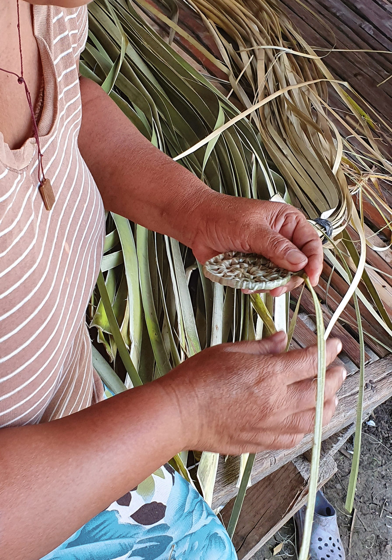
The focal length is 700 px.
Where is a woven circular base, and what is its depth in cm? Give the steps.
Pixel: (245, 271)
Opposite edges: (204, 265), (297, 273)
Apparent size = sqrt((297 - 204)**2 + (273 - 265)**2) = 93 px
Physical size ~ 8.7 cm
Depth = focal length * physical size / apparent size = 700 * 8.7 / 93 = 65.5 cm
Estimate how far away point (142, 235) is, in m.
0.87
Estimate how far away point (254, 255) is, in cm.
67.7
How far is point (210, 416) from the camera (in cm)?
54.4
